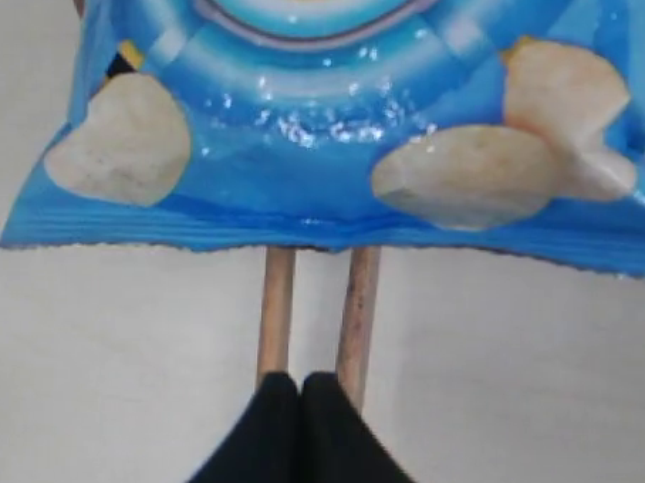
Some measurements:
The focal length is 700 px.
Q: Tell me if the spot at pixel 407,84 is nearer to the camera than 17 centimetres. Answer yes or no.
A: Yes.
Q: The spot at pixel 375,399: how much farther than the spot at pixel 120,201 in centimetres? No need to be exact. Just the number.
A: 4
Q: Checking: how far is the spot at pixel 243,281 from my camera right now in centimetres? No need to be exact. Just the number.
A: 17
